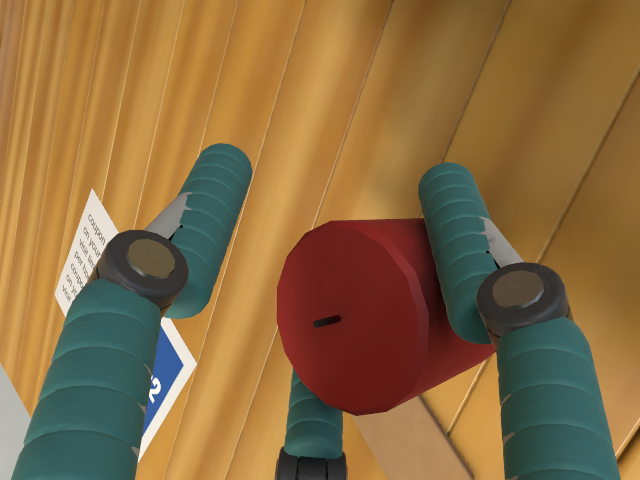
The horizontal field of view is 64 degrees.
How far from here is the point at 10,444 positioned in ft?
2.726

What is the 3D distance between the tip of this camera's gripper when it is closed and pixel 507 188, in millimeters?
77

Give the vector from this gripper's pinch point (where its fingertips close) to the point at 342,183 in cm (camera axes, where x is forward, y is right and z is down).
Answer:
(8.8, 0.7, -2.7)

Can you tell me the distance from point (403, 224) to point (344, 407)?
0.044m

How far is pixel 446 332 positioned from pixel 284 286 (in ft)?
0.133

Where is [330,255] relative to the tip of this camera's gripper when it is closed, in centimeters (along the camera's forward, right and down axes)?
(-1.4, 0.0, 0.0)

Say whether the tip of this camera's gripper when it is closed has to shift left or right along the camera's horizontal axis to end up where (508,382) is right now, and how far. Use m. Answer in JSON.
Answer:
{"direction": "right", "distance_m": 0.025}

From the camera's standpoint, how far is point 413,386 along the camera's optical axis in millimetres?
104

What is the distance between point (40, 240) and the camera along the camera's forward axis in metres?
0.433

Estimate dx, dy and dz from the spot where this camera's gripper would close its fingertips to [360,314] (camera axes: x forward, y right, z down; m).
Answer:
(-0.019, 0.006, 0.013)

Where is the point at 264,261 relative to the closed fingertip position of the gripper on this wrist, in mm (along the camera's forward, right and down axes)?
(123, -29, 7)

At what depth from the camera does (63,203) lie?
1.313 feet

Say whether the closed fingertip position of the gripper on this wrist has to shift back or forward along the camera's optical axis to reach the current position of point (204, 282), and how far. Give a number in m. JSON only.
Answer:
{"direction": "back", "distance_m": 0.040}

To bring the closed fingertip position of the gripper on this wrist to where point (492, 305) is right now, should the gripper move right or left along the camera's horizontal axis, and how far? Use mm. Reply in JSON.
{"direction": "right", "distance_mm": 26}

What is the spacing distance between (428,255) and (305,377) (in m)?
0.041

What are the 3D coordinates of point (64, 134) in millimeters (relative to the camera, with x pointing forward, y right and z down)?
(393, -195, -80)

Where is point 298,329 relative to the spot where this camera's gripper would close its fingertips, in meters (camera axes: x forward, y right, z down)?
(-0.006, -0.007, 0.018)

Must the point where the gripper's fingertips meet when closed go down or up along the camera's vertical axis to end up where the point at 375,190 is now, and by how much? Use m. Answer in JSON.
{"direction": "up", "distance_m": 0.023}

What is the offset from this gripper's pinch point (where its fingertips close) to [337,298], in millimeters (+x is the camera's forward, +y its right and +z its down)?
(-15, 2, 10)

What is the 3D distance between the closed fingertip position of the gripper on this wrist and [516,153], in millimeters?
81
